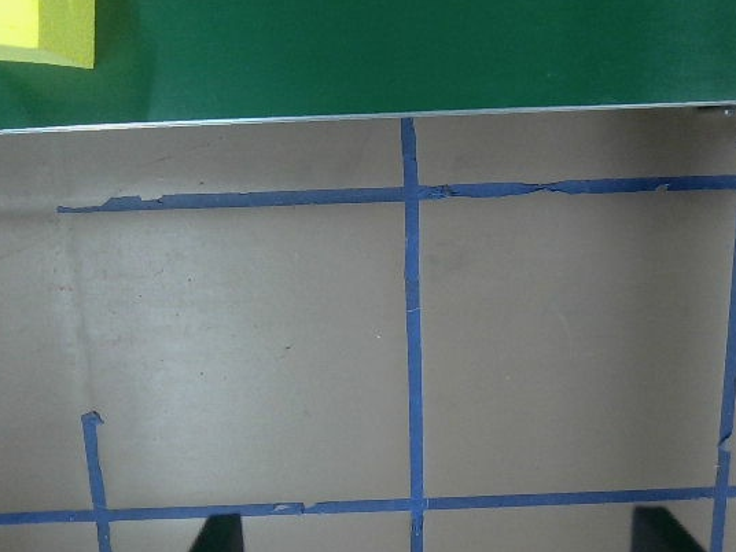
For this image, determine the depth of the spot at pixel (663, 272).
Answer:
485 millimeters
For this image, determine the depth of the spot at pixel (403, 405).
Answer:
506 millimeters
For this image, determine the depth of the spot at pixel (665, 374).
Answer:
499 millimeters
For this image, determine the depth of the spot at pixel (316, 390).
Answer:
506 millimeters
For this image, determine the depth of the spot at pixel (530, 179).
Answer:
475 millimeters
For this image, determine the depth of the spot at pixel (352, 37).
Answer:
364 millimeters
